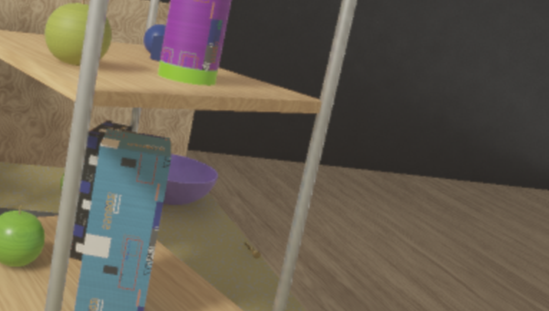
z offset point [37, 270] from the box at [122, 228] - 0.091 m
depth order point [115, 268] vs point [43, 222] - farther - point [43, 222]
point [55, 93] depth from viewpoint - 1.160 m
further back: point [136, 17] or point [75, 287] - point [136, 17]
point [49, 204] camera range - 0.891 m
